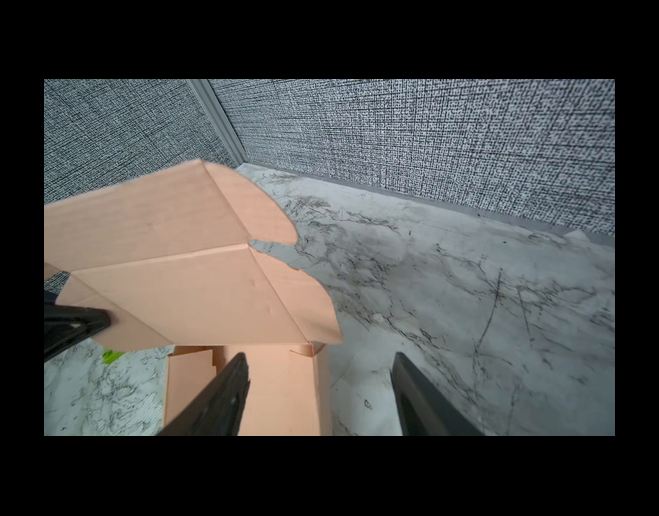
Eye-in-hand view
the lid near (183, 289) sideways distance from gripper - 3.6 inches left.
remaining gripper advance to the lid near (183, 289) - 1.9 inches.
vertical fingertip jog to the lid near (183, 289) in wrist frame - 0.2 inches up.
